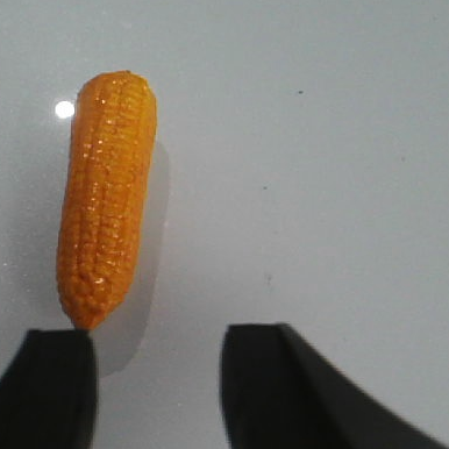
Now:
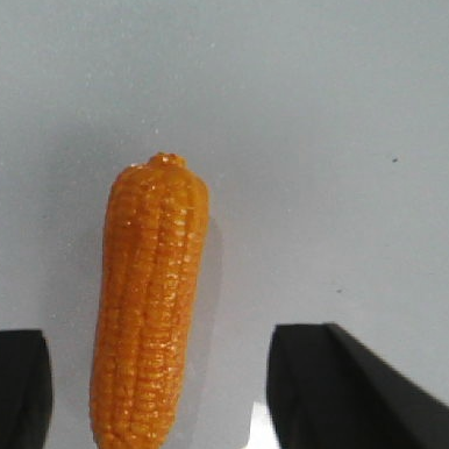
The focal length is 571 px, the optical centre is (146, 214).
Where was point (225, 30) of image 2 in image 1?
[167, 9]
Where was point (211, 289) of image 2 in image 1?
[162, 191]
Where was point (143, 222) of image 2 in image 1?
[106, 103]
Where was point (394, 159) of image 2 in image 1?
[303, 94]
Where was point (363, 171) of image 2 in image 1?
[280, 102]
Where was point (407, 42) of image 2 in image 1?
[305, 17]
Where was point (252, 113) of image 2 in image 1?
[191, 63]
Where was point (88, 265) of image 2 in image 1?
[56, 177]
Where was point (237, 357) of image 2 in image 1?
[186, 245]
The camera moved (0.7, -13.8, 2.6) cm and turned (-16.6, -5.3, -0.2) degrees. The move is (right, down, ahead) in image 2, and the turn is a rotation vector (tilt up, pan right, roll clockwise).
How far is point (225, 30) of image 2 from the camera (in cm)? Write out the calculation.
Same point in image 1: (167, 9)
Lens distortion: small
Without the rotation = (167, 9) rotated by (16.6, 5.3, 0.2) degrees = (230, -209)
Disparity in y = -209 − 30 = -239 px
Pixels from centre = -209 − 214 = -423 px
Depth = (focal length × move down − pixels from centre × move ahead) / disparity = (571 × (-13.8) − (-423) × 2.6) / (-239) = (-7879.8 − (-1099.8)) / (-239) = -6780 / (-239) = 28.4 cm
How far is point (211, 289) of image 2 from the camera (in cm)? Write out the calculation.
Same point in image 1: (162, 191)
Lens distortion: small
Without the rotation = (162, 191) rotated by (16.6, 5.3, 0.2) degrees = (218, 18)
Disparity in y = 18 − 289 = -271 px
Pixels from centre = 18 − 214 = -196 px
Depth = (focal length × move down − pixels from centre × move ahead) / disparity = (571 × (-13.8) − (-196) × 2.6) / (-271) = (-7879.8 − (-509.6)) / (-271) = -7370.2 / (-271) = 27.2 cm
